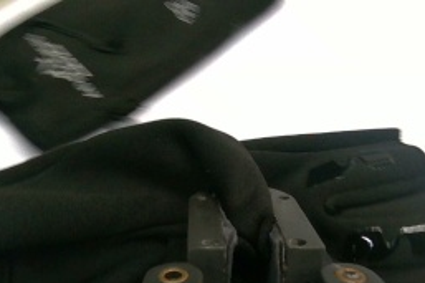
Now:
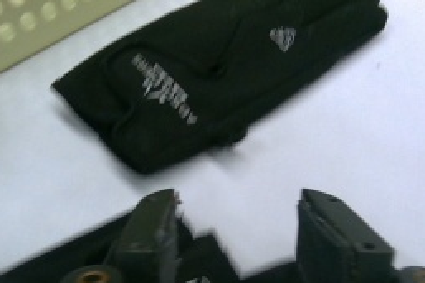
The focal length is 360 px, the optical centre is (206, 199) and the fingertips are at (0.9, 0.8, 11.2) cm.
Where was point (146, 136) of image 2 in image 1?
[48, 113]
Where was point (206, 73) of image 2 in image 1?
[106, 49]
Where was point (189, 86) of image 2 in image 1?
[89, 63]
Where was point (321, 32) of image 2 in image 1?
[217, 2]
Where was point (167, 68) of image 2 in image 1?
[69, 47]
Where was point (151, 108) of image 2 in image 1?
[52, 86]
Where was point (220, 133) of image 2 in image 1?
[117, 105]
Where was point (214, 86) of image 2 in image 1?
[113, 61]
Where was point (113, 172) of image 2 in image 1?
[20, 150]
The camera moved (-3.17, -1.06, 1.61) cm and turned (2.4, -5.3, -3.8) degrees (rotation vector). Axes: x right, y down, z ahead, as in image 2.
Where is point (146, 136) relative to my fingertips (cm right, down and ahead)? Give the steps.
Same point in image 1: (48, 113)
Lens distortion: small
With the camera's turn undone = (48, 113) rotated by (-2.4, 5.3, 3.8) degrees = (93, 123)
Parallax in x = 93 - 146 = -53 px
Pixels from centre = 93 - 206 = -113 px
Depth = (focal length · move right - pixels from centre · move ahead) / parallax = (360 · (-3.17) - (-113) · 1.61) / (-53) = (-1141.2 - (-181.93)) / (-53) = -959.27 / (-53) = 18.1 cm
Right of the camera = (x - centre x) · depth / focal length = (146 - 206) · 18.1 / 360 = -3.0 cm
Down from the camera = (y - centre y) · depth / focal length = (136 - 199) · 18.1 / 360 = -3.2 cm
Offset = (right, down, depth) - fingertips = (-3.0, -3.2, 18.1) - (0.9, 0.8, 11.2) = (-3.9, -4.0, 6.9) cm
Would the fingertips close on that exact spot? no
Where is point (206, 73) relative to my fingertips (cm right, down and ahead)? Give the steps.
Same point in image 1: (106, 49)
Lens distortion: small
With the camera's turn undone = (106, 49) rotated by (-2.4, 5.3, 3.8) degrees = (152, 64)
Parallax in x = 152 - 206 = -54 px
Pixels from centre = 152 - 206 = -54 px
Depth = (focal length · move right - pixels from centre · move ahead) / parallax = (360 · (-3.17) - (-54) · 1.61) / (-54) = (-1141.2 - (-86.94)) / (-54) = -1054.26 / (-54) = 19.5 cm
Right of the camera = (x - centre x) · depth / focal length = (206 - 206) · 19.5 / 360 = 0.0 cm
Down from the camera = (y - centre y) · depth / focal length = (73 - 199) · 19.5 / 360 = -6.8 cm
Offset = (right, down, depth) - fingertips = (0.0, -6.8, 19.5) - (0.9, 0.8, 11.2) = (-0.9, -7.6, 8.3) cm
Would the fingertips close on that exact spot? no
